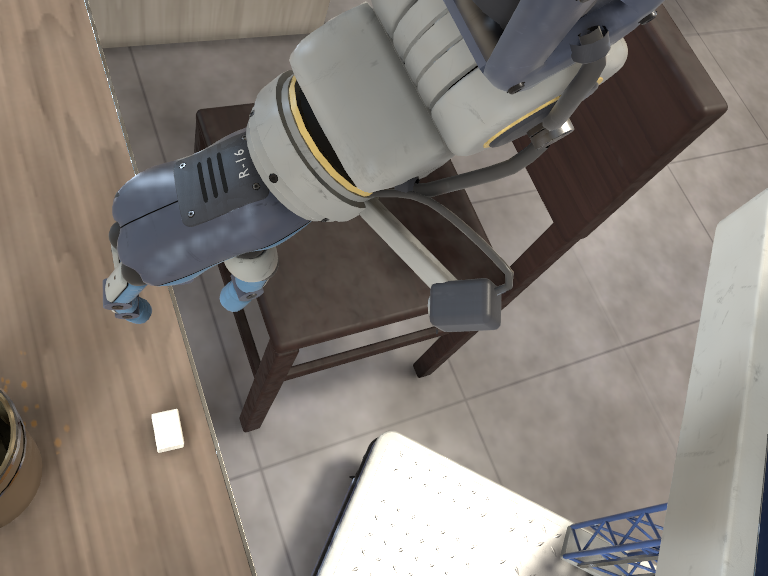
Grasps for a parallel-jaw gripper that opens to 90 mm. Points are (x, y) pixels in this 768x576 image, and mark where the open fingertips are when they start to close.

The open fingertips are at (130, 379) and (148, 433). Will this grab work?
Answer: No

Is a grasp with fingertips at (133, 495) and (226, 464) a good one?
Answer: No

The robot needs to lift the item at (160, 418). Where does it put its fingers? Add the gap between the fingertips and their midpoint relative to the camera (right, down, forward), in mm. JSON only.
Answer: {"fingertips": [[138, 439], [197, 426]], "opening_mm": 40, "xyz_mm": [-154, 103, 479]}

